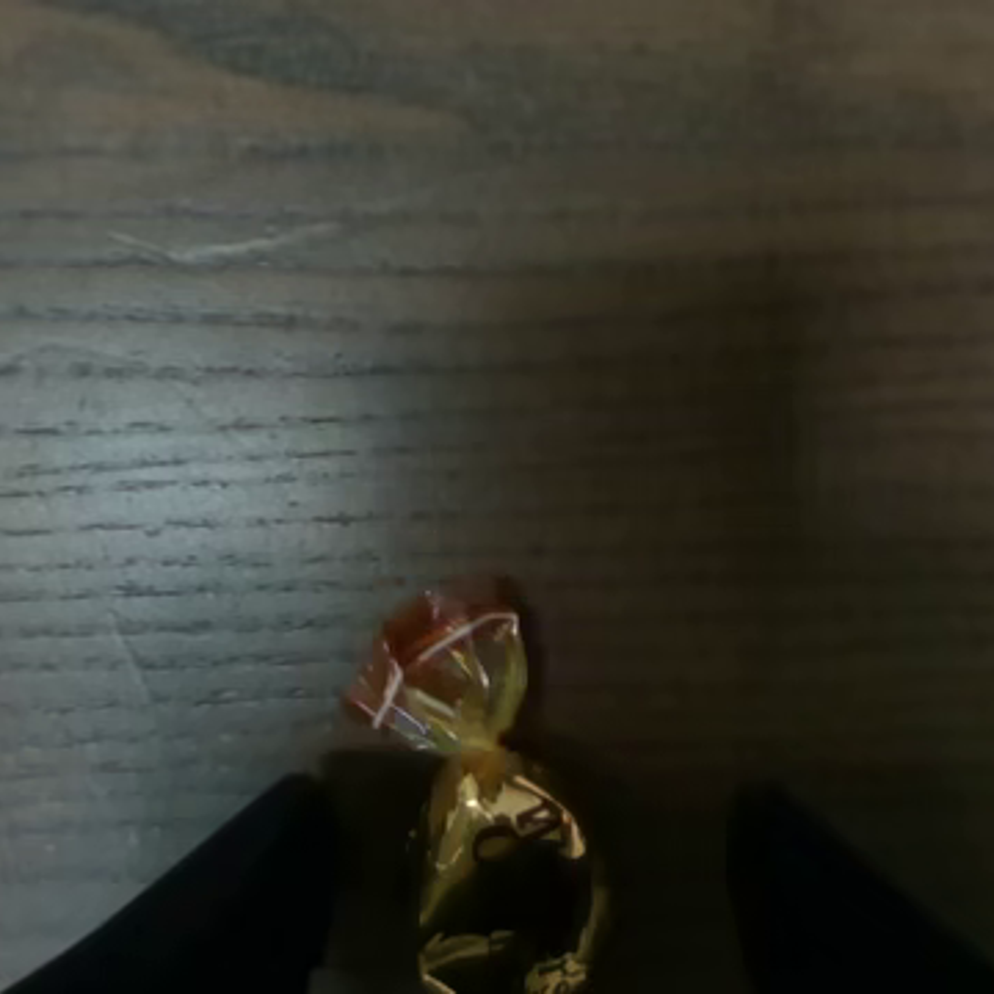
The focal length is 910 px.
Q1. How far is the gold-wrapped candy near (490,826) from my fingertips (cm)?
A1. Approximately 1.4 centimeters

